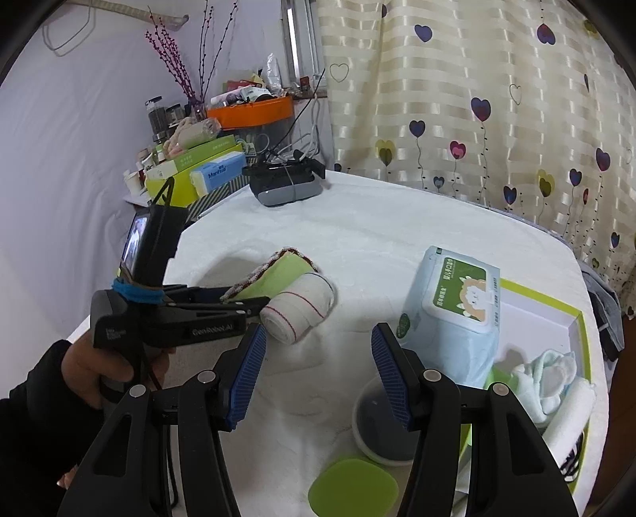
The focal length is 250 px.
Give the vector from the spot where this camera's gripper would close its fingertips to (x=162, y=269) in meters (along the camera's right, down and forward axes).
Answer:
(-0.108, -0.035, 0.017)

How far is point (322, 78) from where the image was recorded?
63.8 cm

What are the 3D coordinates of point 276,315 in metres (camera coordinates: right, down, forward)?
(-0.036, 0.044, 0.218)

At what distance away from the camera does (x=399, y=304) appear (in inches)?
10.44

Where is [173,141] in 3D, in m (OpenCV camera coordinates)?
(-0.577, -0.505, 0.769)

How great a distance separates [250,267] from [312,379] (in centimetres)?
18.7

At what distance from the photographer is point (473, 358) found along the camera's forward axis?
0.15 m

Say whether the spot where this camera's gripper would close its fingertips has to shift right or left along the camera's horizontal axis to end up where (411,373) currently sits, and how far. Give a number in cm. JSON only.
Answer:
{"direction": "right", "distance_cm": 3.3}

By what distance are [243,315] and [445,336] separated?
0.16 meters

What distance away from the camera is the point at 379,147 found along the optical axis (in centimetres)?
58.0

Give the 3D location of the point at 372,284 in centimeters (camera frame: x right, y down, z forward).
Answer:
(6.8, 2.1, 29.3)

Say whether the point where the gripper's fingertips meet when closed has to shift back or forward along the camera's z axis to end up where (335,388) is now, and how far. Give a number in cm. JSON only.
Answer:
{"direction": "forward", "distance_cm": 7.2}

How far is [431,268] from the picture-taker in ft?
0.72

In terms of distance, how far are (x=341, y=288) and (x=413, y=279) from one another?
93 millimetres

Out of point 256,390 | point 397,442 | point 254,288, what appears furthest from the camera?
point 254,288

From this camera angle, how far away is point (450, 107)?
44.7 cm

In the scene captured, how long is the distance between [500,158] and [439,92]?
0.729 ft

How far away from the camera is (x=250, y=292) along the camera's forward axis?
259 millimetres

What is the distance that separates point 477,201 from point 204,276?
0.70 m

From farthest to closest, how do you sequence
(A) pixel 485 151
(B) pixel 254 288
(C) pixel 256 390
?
(A) pixel 485 151 > (B) pixel 254 288 > (C) pixel 256 390

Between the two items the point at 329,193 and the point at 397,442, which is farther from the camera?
the point at 329,193

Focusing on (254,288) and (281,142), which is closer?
(254,288)

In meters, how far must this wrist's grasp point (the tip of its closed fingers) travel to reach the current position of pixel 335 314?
0.14

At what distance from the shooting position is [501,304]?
9.26 inches

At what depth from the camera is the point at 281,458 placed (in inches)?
6.10

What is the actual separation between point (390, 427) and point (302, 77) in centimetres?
94.1
